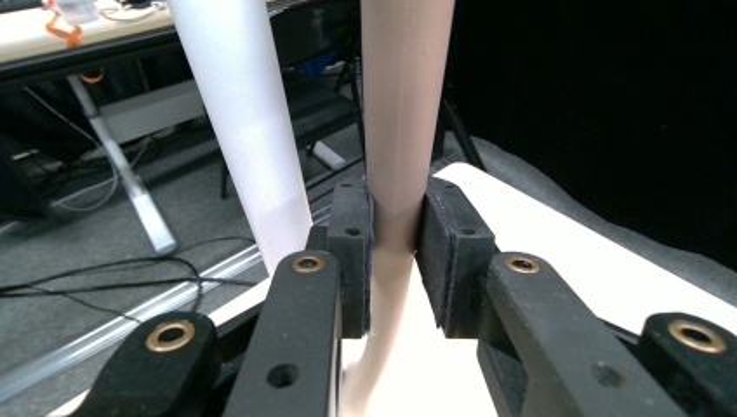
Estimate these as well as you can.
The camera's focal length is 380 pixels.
In the real scene, the point at column 673, row 223 and the point at column 223, row 190 are separated by 1.59 m, point to point.
In the real scene, the point at column 416, row 204 and the point at column 165, row 197 are separated by 1.70 m, point to point.
In the real scene, the point at column 532, row 125 and the point at column 525, row 284 are separated by 1.51 m, point to point.
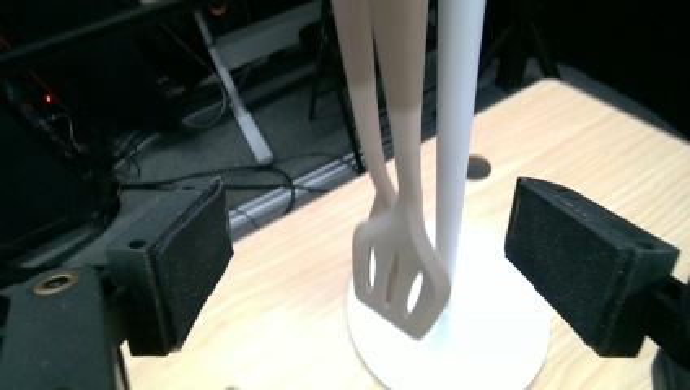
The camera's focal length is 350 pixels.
In the real scene, the point at column 632, row 275 and the point at column 117, row 311 are separated by 0.10 m, point to point.
In the real scene, the point at column 241, row 325 and the point at column 534, row 38 are separated by 1.48 m, point to point.
In the real scene, the point at column 342, row 73 and the point at column 301, row 59 are separated by 0.96 m, point to point.
